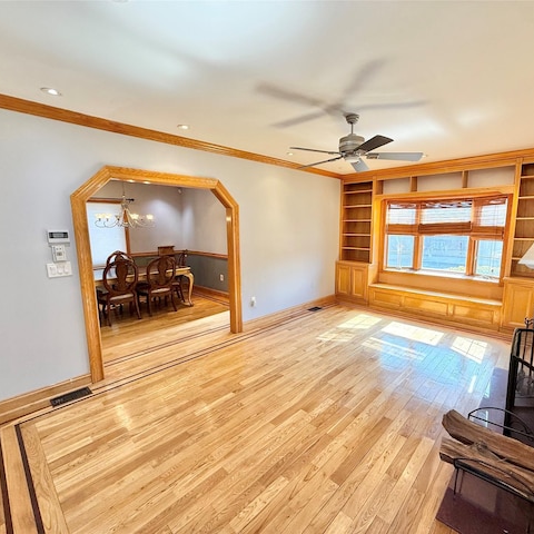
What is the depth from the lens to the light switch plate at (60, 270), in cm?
267.8
